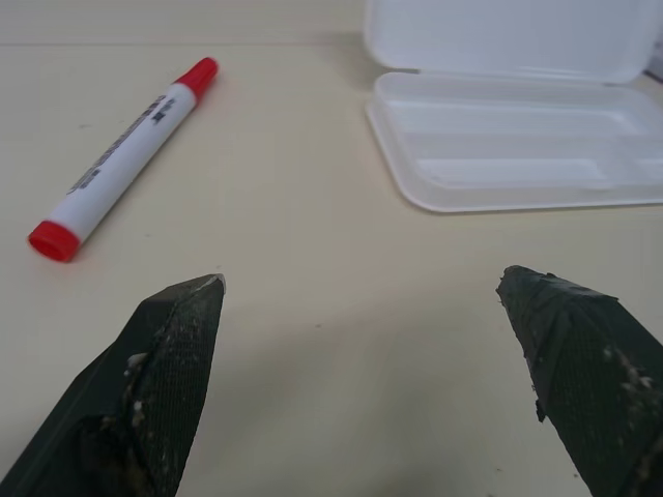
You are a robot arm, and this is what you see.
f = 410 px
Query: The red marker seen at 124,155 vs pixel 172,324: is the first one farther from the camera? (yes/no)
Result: Yes
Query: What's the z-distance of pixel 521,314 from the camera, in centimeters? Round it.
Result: 9cm
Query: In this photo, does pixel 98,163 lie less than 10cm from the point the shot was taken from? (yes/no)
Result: No
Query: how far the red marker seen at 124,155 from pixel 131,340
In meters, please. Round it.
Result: 0.15m
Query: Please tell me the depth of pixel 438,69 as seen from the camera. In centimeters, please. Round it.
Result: 26cm
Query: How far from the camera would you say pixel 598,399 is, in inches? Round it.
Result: 3in
